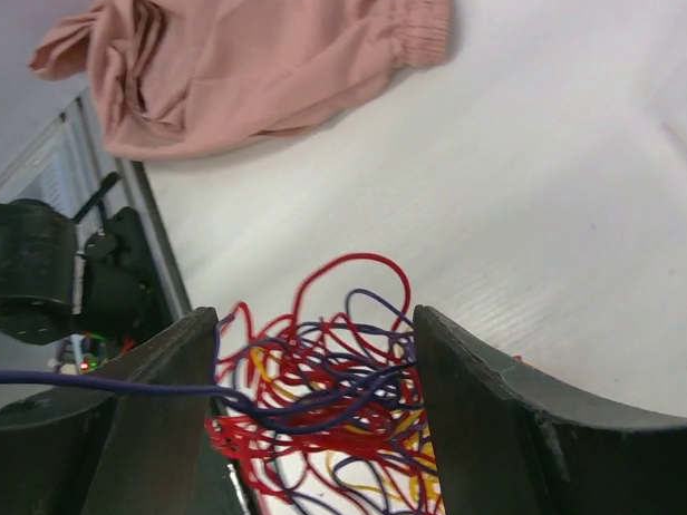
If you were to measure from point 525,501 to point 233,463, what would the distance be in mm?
304

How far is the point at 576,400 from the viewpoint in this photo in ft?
0.259

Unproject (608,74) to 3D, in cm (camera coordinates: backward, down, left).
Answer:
(-30.1, -11.2, -16.1)

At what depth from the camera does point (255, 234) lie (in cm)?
38.5

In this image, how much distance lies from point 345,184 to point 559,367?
0.188 m

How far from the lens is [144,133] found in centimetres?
45.4

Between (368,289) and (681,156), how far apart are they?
19.3 cm

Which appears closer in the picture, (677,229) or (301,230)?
(677,229)

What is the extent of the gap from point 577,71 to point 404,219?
0.461ft

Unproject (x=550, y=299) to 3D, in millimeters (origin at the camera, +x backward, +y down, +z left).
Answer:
(-278, 24, -116)

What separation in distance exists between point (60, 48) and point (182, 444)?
0.508m

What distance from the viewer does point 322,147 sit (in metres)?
0.380

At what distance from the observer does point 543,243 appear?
0.288 meters

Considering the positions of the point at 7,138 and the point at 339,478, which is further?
the point at 7,138

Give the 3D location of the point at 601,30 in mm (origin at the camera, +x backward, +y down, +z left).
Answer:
(-310, -142, -162)

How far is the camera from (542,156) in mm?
303

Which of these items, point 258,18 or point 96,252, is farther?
point 96,252

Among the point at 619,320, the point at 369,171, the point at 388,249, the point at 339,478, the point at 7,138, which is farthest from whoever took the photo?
the point at 7,138

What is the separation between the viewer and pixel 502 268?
0.965ft

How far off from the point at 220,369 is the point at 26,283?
144mm

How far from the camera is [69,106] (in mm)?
570

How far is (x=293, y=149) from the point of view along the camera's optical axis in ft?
1.287

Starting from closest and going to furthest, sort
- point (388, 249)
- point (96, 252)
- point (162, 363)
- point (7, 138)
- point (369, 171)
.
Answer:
1. point (162, 363)
2. point (388, 249)
3. point (369, 171)
4. point (96, 252)
5. point (7, 138)
